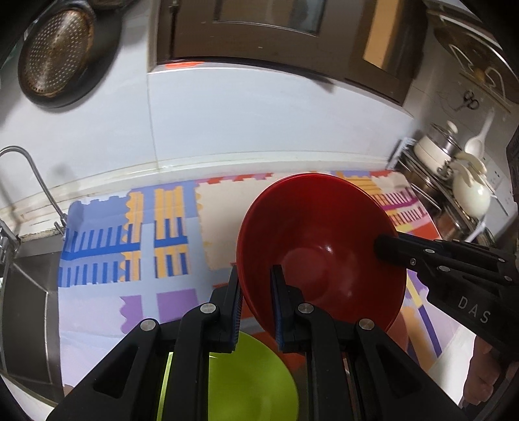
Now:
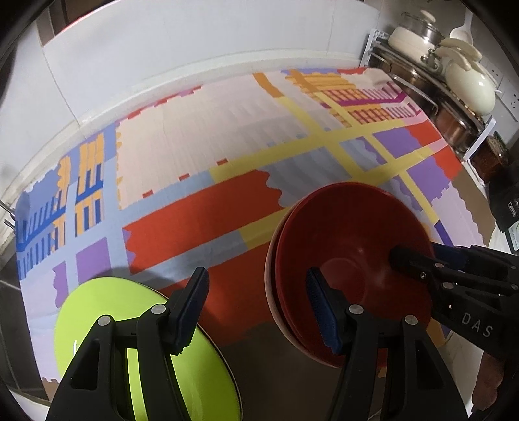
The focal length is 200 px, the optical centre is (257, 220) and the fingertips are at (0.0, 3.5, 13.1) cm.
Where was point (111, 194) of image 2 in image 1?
[198, 253]
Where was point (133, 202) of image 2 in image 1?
[223, 267]
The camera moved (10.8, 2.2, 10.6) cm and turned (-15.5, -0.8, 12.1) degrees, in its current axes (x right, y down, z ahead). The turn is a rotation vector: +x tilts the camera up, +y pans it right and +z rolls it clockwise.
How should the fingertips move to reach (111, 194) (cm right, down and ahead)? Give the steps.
Match in image 1: (198, 253)
Lens distortion: too large to triangulate
Depth by eye ≈ 21.2 cm
Right of the camera ≈ -19.3 cm
Down from the camera ≈ -3.4 cm
From the fingertips = (right, down, depth) - fingertips = (-19.3, -3.4, 21.2) - (0.0, 3.5, 13.1) = (-19.3, -6.9, 8.1) cm
Would closing now pinch that exact spot? no
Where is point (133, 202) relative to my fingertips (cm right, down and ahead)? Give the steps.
Match in image 1: (223, 267)
Lens distortion: too large to triangulate
Depth by eye ≈ 20.8 cm
Right of the camera ≈ -15.0 cm
Down from the camera ≈ -2.1 cm
From the fingertips = (right, down, depth) - fingertips = (-15.0, -2.1, 20.8) - (0.0, 3.5, 13.1) = (-15.0, -5.6, 7.7) cm
Would closing now pinch that exact spot? no
